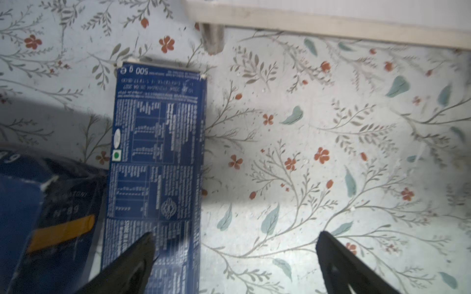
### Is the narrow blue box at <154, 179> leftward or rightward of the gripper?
I'd say left.

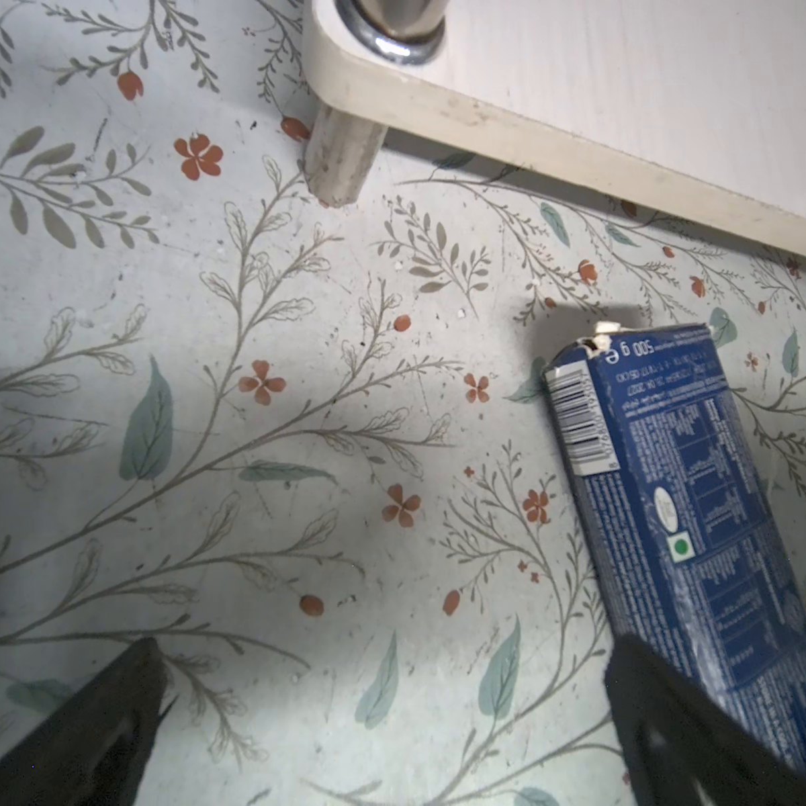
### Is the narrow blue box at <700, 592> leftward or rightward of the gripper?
I'd say right.

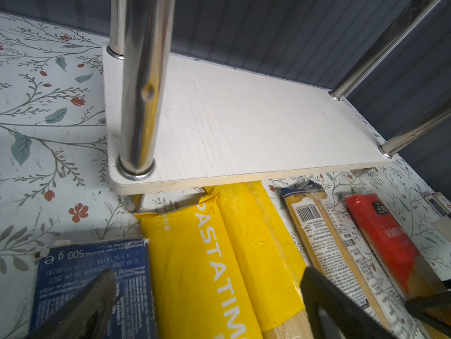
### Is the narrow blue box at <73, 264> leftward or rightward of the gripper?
I'd say left.

